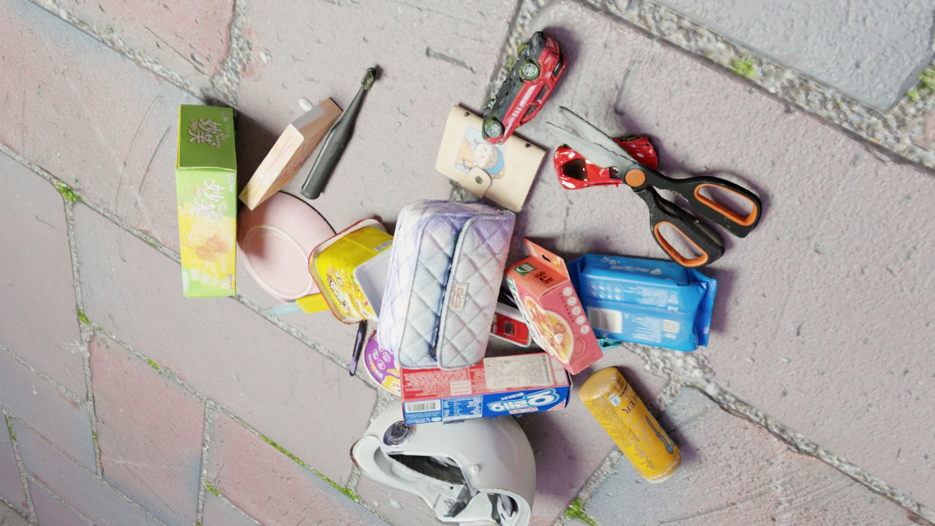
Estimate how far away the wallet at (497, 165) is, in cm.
74.5
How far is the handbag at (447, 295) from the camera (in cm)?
76.1
